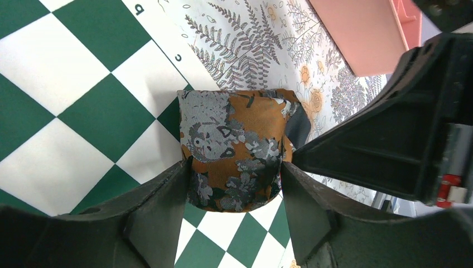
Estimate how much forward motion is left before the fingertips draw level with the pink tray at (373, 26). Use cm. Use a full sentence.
Along the gripper's pointing direction, the pink tray at (373, 26) lies ahead of the fingertips by 21.6 centimeters.
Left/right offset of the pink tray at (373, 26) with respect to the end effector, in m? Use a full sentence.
The arm's lateral step to align the jaws with the pink tray at (373, 26) is 0.172 meters to the right.
